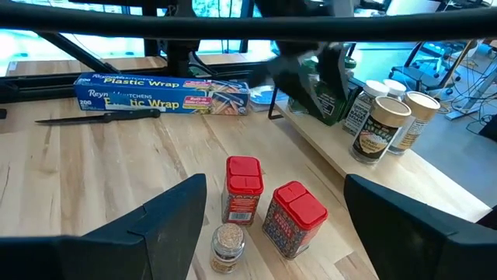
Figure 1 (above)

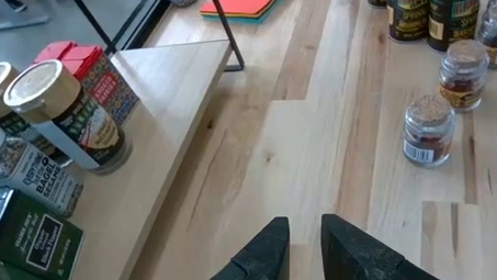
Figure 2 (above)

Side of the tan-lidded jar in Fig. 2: left.
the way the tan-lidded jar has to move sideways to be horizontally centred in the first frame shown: left.
